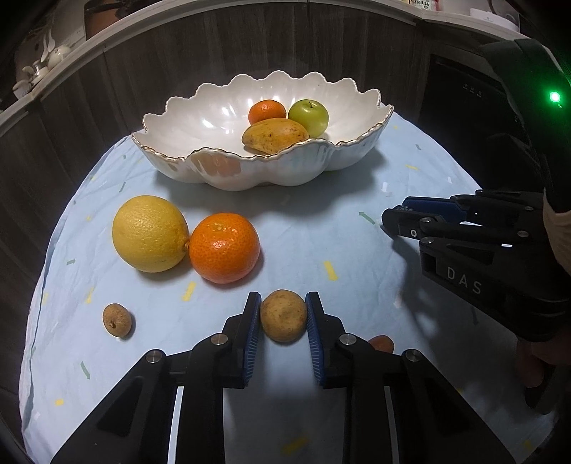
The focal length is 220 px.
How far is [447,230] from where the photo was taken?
3.56 inches

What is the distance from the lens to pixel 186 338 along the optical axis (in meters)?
0.12

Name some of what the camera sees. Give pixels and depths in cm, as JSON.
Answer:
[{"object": "lemon", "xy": [150, 233], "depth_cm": 11.6}, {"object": "white scalloped bowl", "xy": [228, 171], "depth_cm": 13.6}, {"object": "small brown fruit", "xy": [117, 319], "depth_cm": 10.5}, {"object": "small orange-red fruit", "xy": [381, 343], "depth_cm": 9.7}, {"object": "orange", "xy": [224, 247], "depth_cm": 12.0}, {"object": "small round tan fruit", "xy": [284, 316], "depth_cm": 10.1}]

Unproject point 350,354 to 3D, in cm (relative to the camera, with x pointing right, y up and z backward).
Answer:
(2.3, -3.9, -6.7)

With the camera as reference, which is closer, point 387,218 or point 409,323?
point 409,323

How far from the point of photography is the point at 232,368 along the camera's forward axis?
64 mm

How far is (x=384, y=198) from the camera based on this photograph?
7.11 inches

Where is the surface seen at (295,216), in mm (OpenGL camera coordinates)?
(10, 21, -172)

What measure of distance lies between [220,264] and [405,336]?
119 mm

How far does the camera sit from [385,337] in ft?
0.33

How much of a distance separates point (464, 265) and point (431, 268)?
0.02m

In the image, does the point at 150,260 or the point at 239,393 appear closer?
the point at 239,393

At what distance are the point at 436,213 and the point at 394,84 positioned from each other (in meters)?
0.68

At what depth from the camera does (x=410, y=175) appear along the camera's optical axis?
0.20m

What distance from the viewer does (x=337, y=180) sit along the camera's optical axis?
198 millimetres

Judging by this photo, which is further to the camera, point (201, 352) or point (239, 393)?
point (239, 393)

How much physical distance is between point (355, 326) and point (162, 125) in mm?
293

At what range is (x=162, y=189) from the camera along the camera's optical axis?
0.20 m
